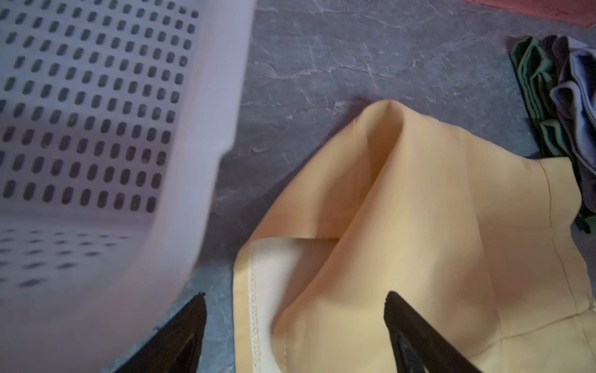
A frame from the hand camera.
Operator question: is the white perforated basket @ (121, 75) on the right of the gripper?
No
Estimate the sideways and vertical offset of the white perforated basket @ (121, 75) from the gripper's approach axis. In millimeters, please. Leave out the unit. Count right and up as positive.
-129, 86
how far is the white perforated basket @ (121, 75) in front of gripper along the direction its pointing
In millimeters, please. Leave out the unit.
109
